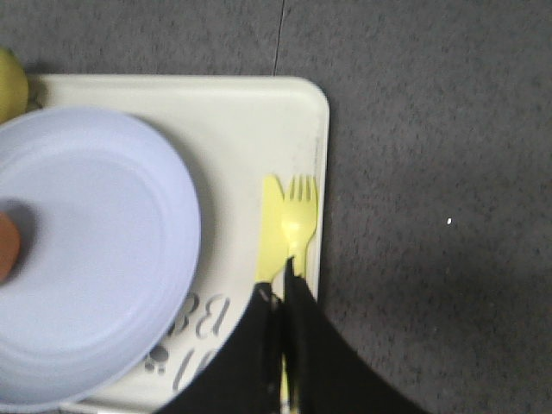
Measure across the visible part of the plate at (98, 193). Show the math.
Real span ≈ 20.2 cm
Edges: (100, 109), (100, 386)
Span in pixels = 386 - 109 = 277 px
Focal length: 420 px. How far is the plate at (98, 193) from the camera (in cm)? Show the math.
Depth = focal length × real span / span in pixels = 420 × 20.2 / 277 = 30.6 cm
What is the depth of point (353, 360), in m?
0.076
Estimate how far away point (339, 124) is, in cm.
32.9
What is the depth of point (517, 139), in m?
0.308
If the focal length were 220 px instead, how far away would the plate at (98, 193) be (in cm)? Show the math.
Depth = focal length × real span / span in pixels = 220 × 20.2 / 277 = 16.0 cm
